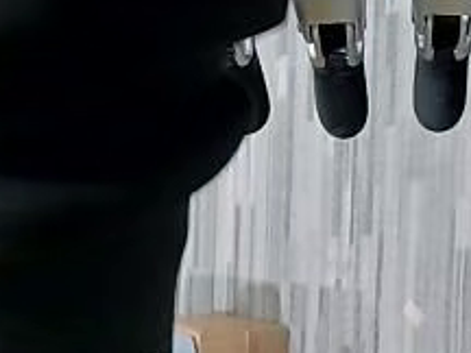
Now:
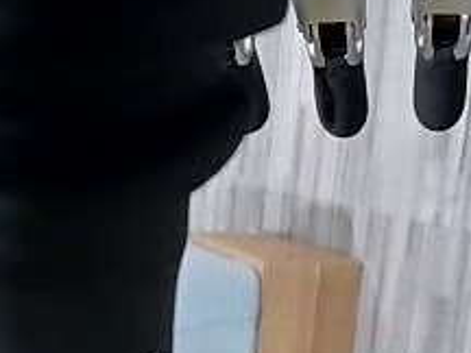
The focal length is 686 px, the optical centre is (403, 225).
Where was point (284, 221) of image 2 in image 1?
[229, 300]
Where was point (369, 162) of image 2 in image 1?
[288, 243]
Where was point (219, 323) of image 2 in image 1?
out of view
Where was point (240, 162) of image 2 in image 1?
[194, 256]
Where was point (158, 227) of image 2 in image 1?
on the gripper
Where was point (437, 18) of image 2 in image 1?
on the gripper
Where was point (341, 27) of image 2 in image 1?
on the gripper
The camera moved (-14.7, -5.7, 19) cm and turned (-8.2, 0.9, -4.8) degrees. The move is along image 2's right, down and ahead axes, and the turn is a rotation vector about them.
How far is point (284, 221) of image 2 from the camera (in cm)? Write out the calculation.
In image 1: (229, 300)
Lens distortion: small
Corrected for the turn = (229, 300) rotated by (8.2, -0.9, 4.8) degrees = (217, 186)
Shift in x = 217 − 284 = -67 px
Pixels from centre = 217 − 403 = -186 px
Depth = (focal length × move right − pixels from centre × move ahead) ÷ shift = (686 × (-14.7) − (-186) × 19) ÷ (-67) = (-10084.2 − (-3534)) ÷ (-67) = -6550.2 ÷ (-67) = 97.8 cm
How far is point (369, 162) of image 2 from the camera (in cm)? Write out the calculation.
In image 1: (288, 243)
Lens distortion: small
Corrected for the turn = (288, 243) rotated by (8.2, -0.9, 4.8) degrees = (279, 134)
Shift in x = 279 − 369 = -90 px
Pixels from centre = 279 − 403 = -124 px
Depth = (focal length × move right − pixels from centre × move ahead) ÷ shift = (686 × (-14.7) − (-124) × 19) ÷ (-90) = (-10084.2 − (-2356)) ÷ (-90) = -7728.2 ÷ (-90) = 85.9 cm
